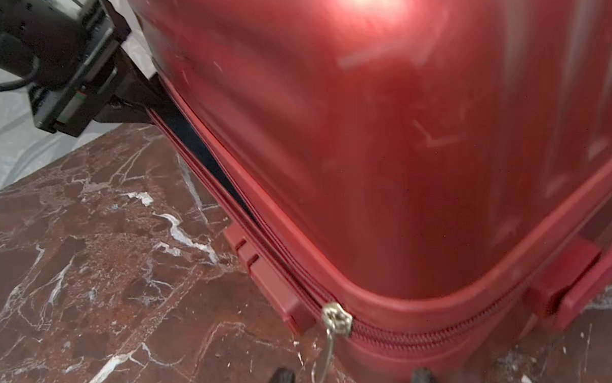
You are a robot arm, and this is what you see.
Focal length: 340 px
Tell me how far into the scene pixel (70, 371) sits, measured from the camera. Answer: 30.5 cm
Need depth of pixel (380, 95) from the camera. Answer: 7.1 cm
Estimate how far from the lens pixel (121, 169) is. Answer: 52.0 cm
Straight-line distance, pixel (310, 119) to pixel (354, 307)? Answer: 6.9 cm
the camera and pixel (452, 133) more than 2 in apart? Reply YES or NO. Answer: YES
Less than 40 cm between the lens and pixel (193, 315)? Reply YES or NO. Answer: YES
